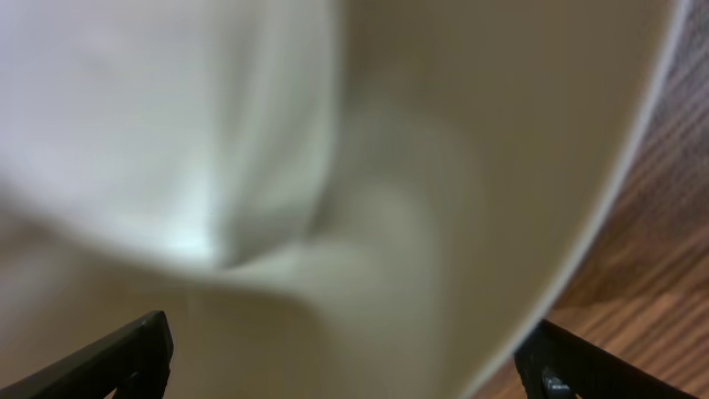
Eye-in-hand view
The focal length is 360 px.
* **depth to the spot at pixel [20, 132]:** 10 centimetres
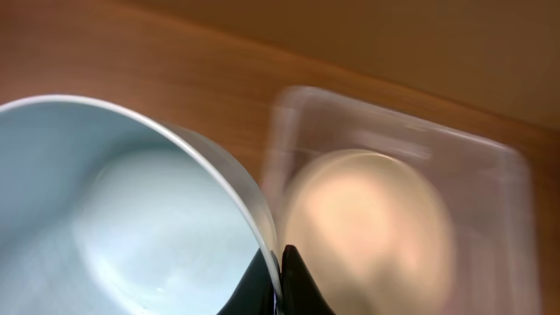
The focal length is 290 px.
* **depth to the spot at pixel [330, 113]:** 43 centimetres
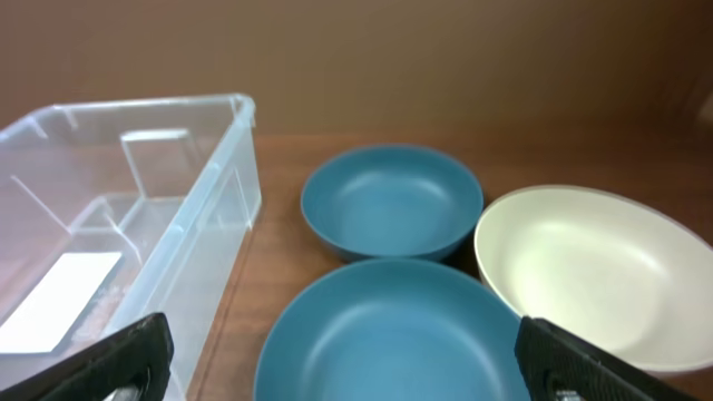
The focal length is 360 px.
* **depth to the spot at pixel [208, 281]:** 32 centimetres
